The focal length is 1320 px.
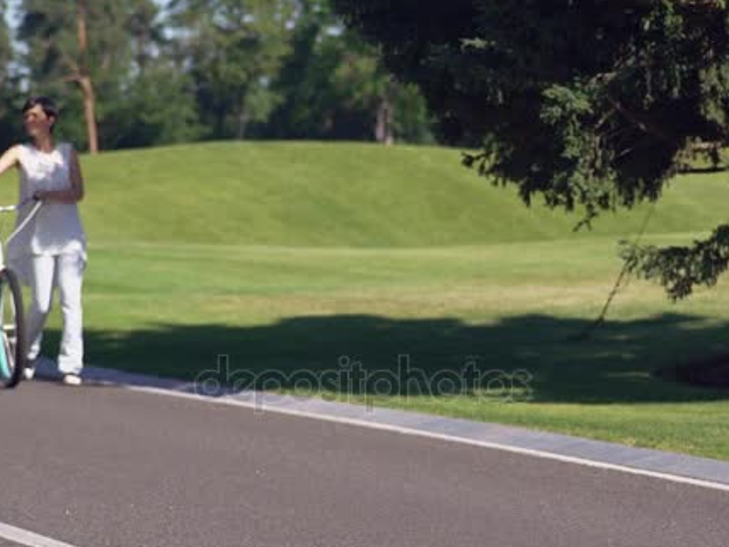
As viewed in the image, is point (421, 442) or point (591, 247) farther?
point (591, 247)

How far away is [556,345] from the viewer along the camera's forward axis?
58.5ft

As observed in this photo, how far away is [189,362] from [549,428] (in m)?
5.78

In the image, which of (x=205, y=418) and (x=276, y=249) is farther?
(x=276, y=249)

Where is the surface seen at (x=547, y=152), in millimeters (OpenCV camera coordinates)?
(1771, -1170, 12811)

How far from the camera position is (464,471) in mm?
7474

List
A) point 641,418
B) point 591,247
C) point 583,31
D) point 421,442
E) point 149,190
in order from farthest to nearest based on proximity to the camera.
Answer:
point 149,190
point 591,247
point 583,31
point 641,418
point 421,442

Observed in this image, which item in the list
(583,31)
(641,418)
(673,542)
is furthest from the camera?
(583,31)

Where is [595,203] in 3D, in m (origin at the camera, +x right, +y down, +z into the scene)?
(2.34, -0.71, 13.45)

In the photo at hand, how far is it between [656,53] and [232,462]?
5.94 m

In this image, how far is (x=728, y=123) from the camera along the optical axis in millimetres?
12235

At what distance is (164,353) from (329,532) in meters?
9.27

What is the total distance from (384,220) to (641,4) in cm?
5227

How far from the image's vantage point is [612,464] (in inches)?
301

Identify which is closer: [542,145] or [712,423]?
[712,423]

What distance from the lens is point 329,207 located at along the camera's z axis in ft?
216

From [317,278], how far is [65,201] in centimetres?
1981

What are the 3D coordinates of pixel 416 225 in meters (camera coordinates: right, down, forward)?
(2.49, -2.29, 63.54)

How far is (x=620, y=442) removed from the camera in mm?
8467

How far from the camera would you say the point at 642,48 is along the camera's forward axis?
11.9 m

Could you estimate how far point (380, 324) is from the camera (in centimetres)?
2025

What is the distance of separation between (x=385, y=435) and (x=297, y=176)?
62.9 m

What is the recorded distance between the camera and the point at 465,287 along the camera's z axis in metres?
28.3
